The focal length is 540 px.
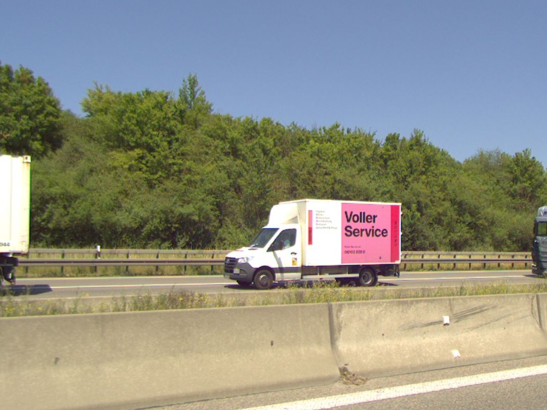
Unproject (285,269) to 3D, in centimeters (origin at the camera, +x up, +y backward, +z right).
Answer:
(-219, -1915, 45)

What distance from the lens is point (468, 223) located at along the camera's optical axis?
49182 millimetres

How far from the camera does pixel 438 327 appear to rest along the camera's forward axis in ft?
21.6

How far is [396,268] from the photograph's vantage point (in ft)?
69.3

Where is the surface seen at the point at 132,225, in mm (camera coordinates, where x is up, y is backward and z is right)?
(-1266, -35279, -8858)

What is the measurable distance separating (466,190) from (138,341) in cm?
4754

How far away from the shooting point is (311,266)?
65.7 feet

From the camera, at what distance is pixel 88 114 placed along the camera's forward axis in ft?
151

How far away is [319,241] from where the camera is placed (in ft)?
64.1

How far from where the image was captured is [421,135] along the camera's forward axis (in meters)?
53.2

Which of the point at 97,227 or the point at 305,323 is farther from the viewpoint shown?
the point at 97,227

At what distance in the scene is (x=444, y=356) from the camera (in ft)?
20.8

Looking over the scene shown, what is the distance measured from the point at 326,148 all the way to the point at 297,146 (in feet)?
12.4

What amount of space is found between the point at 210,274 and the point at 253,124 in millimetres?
23586

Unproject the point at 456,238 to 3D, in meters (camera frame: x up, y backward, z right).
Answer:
(-2.92, -47.23, 16.53)

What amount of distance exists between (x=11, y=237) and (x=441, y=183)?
4299 centimetres

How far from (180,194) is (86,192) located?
6.09 metres

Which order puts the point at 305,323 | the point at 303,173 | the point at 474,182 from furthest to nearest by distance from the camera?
the point at 474,182
the point at 303,173
the point at 305,323

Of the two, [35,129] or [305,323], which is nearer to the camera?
[305,323]

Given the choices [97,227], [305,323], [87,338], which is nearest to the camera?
[87,338]

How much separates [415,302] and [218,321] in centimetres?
256

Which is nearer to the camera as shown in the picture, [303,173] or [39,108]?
[39,108]

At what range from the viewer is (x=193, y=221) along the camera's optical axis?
36210mm
